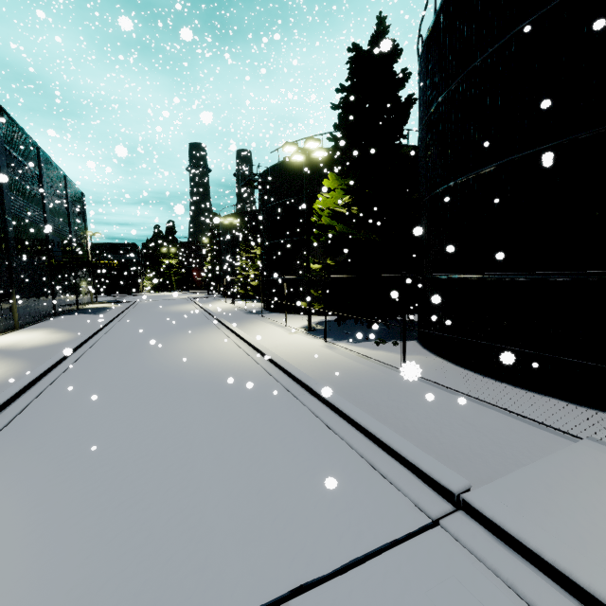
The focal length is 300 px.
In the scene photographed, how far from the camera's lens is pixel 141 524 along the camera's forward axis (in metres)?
4.05

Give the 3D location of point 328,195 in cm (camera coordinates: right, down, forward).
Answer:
(152, -650, 1833)

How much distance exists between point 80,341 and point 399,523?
1672 centimetres

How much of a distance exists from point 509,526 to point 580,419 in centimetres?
439

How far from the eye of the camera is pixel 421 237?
1303 cm

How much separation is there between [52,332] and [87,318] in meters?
7.02

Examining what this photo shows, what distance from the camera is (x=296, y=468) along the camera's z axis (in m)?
5.15

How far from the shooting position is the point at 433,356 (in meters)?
11.3

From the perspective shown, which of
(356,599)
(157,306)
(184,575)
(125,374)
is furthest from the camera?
(157,306)

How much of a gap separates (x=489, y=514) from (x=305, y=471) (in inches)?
103

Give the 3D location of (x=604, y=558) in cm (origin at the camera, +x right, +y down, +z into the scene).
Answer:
(310, 263, 312)

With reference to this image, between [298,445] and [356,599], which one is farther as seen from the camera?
[298,445]

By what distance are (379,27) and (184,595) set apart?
2274 centimetres

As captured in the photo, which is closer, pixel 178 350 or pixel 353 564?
pixel 353 564

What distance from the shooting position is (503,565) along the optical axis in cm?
326

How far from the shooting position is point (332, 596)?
3080 mm

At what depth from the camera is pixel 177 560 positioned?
3518mm

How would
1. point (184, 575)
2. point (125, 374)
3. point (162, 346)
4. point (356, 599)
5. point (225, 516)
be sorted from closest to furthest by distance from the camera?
point (356, 599)
point (184, 575)
point (225, 516)
point (125, 374)
point (162, 346)

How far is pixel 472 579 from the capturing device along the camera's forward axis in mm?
3207

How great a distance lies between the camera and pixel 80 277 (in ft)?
124

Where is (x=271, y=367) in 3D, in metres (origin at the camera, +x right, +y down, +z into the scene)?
(-1.11, 2.26, 10.58)

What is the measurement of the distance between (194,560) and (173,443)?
2846 millimetres

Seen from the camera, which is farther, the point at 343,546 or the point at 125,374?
the point at 125,374
